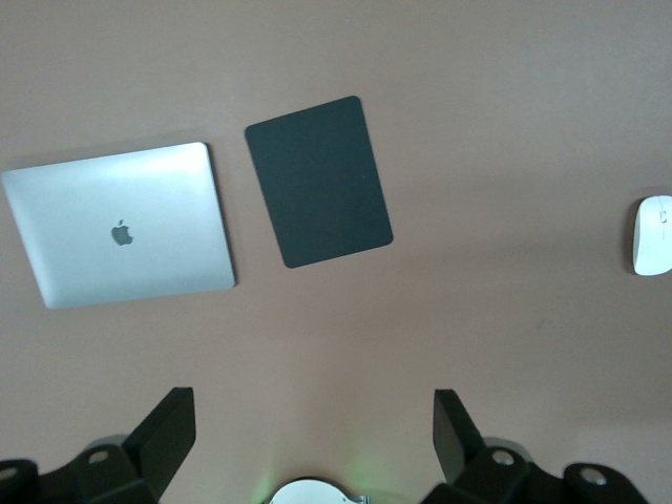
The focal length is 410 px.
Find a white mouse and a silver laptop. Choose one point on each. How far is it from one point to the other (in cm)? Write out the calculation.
White mouse: at (652, 251), depth ~ 55.2 cm
Silver laptop: at (122, 226), depth ~ 58.7 cm
Offset across the image ~ 74.4 cm
Depth offset = 58.7 - 55.2 = 3.5 cm
Straight-line distance = sqrt(offset across the image**2 + depth offset**2) = sqrt(74.4**2 + 3.5**2) = 74.5 cm
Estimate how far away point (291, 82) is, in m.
0.535
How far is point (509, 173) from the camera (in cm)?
55.5
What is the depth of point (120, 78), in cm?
54.3
